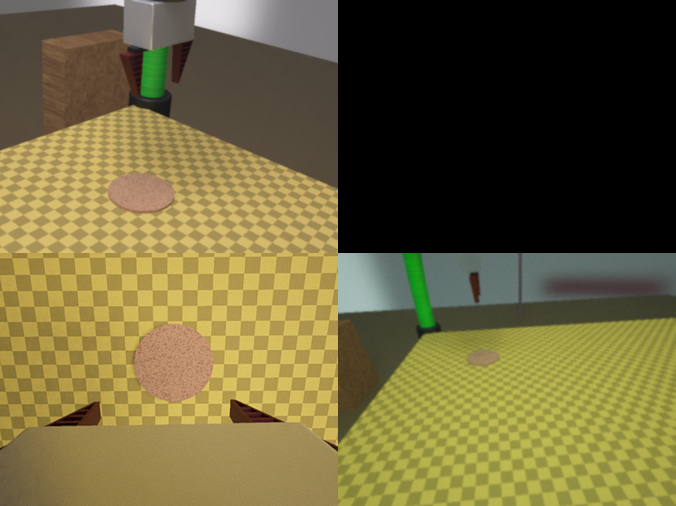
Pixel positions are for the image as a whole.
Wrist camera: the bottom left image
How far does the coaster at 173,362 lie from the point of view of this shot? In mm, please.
280 millimetres.
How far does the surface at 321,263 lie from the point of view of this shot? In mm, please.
256 millimetres.
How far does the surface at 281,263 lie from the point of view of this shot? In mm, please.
256 millimetres.
